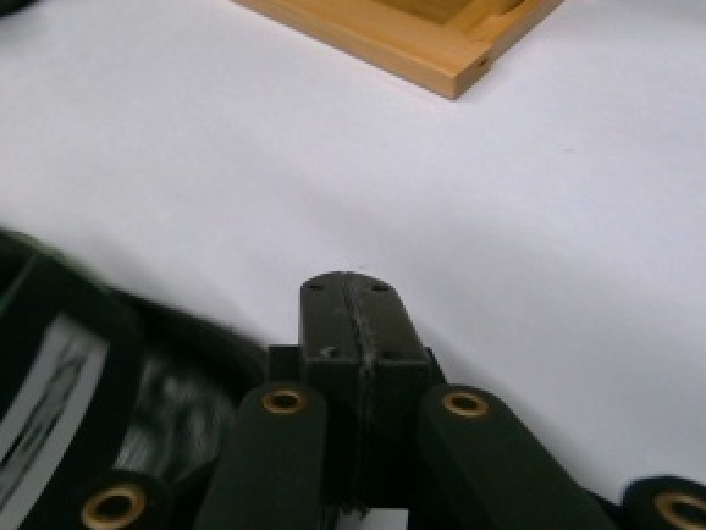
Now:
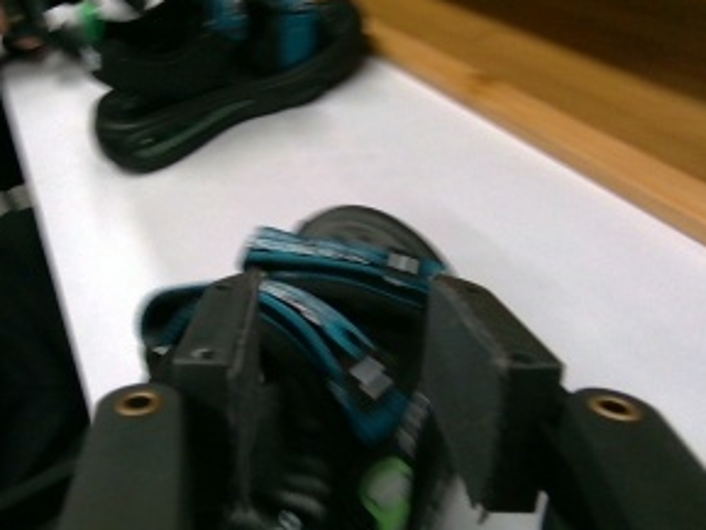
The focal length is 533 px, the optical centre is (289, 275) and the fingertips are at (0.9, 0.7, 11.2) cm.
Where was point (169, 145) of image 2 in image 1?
out of view
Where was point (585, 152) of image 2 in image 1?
[296, 5]
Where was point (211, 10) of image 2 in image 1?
out of view
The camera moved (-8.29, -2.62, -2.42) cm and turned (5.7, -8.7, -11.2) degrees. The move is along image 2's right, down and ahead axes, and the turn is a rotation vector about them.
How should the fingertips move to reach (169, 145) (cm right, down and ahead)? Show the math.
Match in image 1: out of view, so can't triangulate
Depth by eye ≈ 32.4 cm
Right of the camera = (x - centre x) · depth / focal length = (169 - 289) · 32.4 / 533 = -7.3 cm
Down from the camera = (y - centre y) · depth / focal length = (145 - 275) · 32.4 / 533 = -7.9 cm
Offset = (right, down, depth) - fingertips = (-7.3, -7.9, 32.4) - (0.9, 0.7, 11.2) = (-8.2, -8.6, 21.2) cm
Would the fingertips close on that exact spot? no
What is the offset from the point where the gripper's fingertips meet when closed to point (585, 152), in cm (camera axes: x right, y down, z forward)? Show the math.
Match in image 1: (296, 5)
Lens distortion: small
With the camera's turn undone = (296, 5) rotated by (-5.7, 8.7, 11.2) degrees = (422, 78)
Disparity in x = 422 - 585 = -163 px
Pixels from centre = 422 - 289 = 133 px
Depth = (focal length · move right - pixels from centre · move ahead) / disparity = (533 · (-8.29) - 133 · (-2.42)) / (-163) = (-4418.57 - (-321.86)) / (-163) = -4096.71 / (-163) = 25.1 cm
Right of the camera = (x - centre x) · depth / focal length = (585 - 289) · 25.1 / 533 = 13.9 cm
Down from the camera = (y - centre y) · depth / focal length = (152 - 275) · 25.1 / 533 = -5.8 cm
Offset = (right, down, depth) - fingertips = (13.9, -5.8, 25.1) - (0.9, 0.7, 11.2) = (13.0, -6.5, 13.9) cm
Would the fingertips close on that exact spot? no
